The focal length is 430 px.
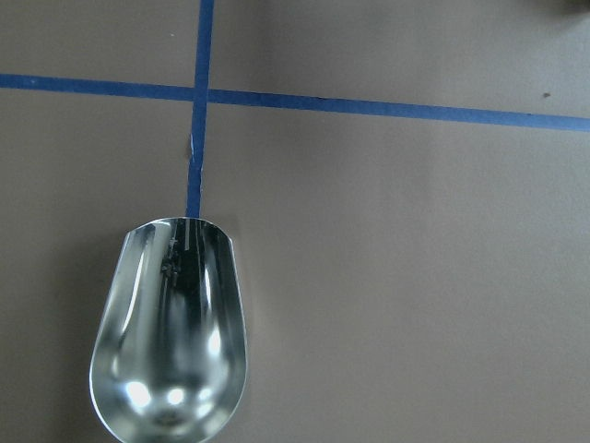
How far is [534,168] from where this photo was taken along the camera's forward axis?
12.89 inches

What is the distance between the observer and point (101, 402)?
26.7cm

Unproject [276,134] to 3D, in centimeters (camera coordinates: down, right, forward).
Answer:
(-6.3, -1.5, 31.5)

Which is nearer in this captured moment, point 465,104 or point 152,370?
point 152,370

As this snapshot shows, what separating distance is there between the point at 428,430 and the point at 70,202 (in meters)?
0.31

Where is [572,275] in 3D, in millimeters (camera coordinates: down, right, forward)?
(43, 214, 329)

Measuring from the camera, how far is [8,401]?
301 mm

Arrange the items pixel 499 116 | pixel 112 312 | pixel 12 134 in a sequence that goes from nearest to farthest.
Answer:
pixel 112 312 → pixel 12 134 → pixel 499 116

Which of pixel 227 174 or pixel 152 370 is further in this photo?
pixel 227 174

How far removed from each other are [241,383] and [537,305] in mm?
231

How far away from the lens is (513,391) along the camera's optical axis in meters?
0.33

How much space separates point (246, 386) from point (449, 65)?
28.4cm

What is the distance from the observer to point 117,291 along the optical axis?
0.28 metres

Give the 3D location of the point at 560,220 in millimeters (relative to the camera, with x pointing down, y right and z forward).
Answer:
(0, 205, 329)

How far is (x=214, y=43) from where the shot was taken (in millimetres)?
312

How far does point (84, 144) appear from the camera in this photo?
0.31m

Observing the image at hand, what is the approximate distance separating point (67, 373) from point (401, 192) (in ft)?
0.91

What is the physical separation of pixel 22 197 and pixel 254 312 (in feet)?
0.61

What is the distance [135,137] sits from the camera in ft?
1.01

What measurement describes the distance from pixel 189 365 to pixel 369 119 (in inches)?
8.51

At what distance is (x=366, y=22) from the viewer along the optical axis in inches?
12.57

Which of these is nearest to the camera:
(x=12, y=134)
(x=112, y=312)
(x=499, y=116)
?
(x=112, y=312)
